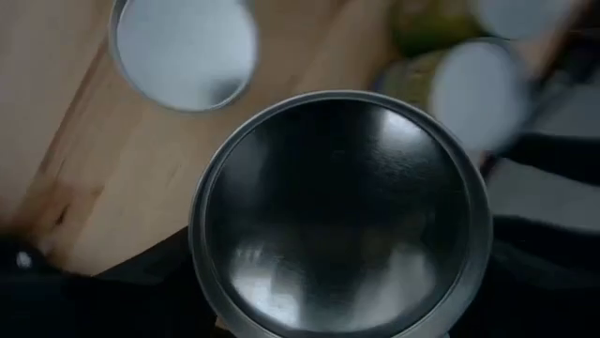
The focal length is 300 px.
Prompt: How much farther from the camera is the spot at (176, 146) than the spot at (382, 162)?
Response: 0.171 meters

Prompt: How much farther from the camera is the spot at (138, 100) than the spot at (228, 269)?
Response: 0.158 meters

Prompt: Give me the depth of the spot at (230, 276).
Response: 0.070 meters

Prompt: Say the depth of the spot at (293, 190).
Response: 0.072 meters

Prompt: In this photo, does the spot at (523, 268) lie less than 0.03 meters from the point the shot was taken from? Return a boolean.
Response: False

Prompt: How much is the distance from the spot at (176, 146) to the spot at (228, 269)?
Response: 0.195 meters

